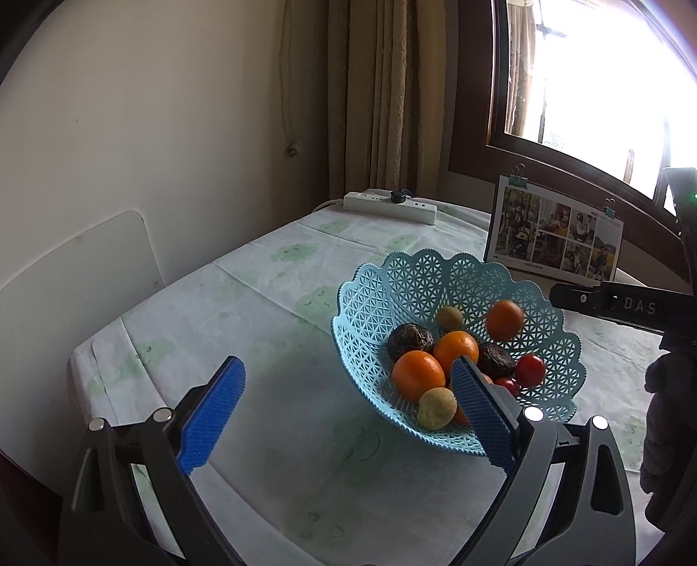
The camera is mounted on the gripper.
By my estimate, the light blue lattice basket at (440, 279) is 11 inches from the camera.
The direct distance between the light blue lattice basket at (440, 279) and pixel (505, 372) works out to 5 inches.
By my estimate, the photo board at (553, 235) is 13 inches from the camera.
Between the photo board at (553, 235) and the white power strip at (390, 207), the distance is 12 inches.
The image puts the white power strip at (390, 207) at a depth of 20 inches.
